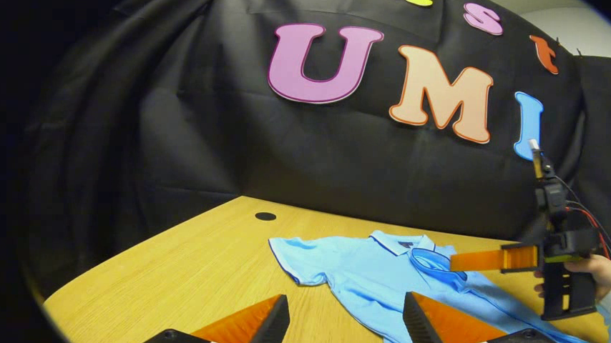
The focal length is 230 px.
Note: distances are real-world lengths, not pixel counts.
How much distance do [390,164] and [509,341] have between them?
57.7 cm

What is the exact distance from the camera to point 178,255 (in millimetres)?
306

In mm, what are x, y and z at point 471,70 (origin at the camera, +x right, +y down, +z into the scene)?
(488, -395, 516)

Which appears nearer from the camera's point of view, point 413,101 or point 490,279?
point 490,279

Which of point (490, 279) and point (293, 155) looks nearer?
point (490, 279)

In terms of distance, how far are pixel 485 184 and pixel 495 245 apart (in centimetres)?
22.7

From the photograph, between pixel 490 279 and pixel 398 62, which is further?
pixel 398 62

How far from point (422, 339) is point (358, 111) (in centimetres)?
59.2

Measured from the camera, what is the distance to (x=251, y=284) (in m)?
0.271

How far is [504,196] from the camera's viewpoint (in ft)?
1.711

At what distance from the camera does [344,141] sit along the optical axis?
600 millimetres

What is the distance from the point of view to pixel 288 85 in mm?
609

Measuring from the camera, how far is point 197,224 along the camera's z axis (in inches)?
17.57

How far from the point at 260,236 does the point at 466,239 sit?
587 millimetres

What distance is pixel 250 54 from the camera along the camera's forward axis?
1.992 ft

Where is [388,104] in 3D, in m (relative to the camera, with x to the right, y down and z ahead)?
(0.214, -0.214, 0.573)

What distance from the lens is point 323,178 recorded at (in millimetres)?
619

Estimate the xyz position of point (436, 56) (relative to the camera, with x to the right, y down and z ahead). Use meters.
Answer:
(0.364, -0.421, 0.535)

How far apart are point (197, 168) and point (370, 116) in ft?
1.738

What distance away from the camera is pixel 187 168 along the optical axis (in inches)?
25.71

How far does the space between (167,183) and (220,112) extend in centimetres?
30.3
